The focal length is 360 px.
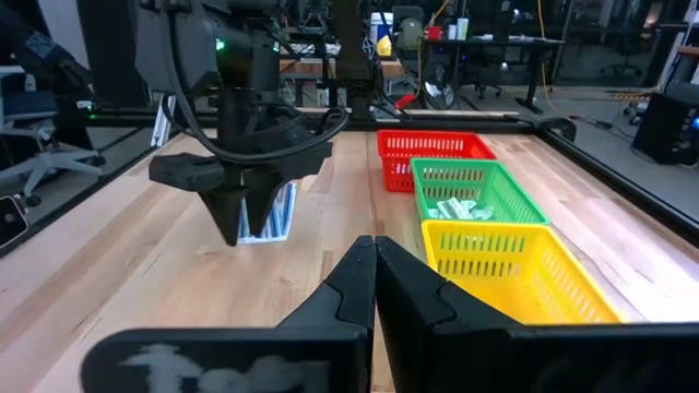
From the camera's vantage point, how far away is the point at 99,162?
104.37 inches

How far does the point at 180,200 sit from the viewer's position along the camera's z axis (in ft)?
1.524

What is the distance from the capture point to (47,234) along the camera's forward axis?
0.390m

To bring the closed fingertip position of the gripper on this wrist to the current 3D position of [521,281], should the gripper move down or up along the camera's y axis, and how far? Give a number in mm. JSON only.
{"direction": "down", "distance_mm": 59}

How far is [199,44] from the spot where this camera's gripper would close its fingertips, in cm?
20.7

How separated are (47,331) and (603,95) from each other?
5.093 metres

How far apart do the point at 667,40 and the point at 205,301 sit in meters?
5.119

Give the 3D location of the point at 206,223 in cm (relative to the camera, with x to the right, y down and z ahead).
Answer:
(-16.4, 3.2, 41.5)

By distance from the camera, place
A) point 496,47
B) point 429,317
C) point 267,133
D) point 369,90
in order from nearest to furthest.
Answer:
point 429,317 < point 267,133 < point 369,90 < point 496,47

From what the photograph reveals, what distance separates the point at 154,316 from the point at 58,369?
0.065 m

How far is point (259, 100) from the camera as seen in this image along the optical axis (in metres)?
0.313

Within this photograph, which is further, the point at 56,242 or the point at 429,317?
the point at 56,242

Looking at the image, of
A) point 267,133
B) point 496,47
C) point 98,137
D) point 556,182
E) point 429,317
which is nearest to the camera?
point 429,317

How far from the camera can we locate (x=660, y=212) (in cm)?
43.3

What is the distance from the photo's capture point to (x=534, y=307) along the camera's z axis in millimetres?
297

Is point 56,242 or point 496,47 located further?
point 496,47

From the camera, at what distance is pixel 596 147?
3002 millimetres

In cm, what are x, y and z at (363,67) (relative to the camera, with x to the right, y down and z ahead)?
(2.9, -23.2, 64.4)

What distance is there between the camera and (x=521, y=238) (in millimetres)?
307

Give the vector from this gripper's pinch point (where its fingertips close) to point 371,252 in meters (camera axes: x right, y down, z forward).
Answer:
(-0.004, -0.004, -0.016)

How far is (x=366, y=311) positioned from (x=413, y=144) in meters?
0.510

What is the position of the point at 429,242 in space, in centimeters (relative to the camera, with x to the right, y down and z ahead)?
(6.6, 3.8, 28.4)

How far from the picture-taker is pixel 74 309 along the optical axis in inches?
11.50

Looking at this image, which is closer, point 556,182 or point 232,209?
point 232,209

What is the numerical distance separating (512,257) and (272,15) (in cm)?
29.2

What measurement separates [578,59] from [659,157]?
1.688 m

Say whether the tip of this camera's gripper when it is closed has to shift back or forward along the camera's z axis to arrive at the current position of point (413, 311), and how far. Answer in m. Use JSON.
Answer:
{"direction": "back", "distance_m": 0.040}
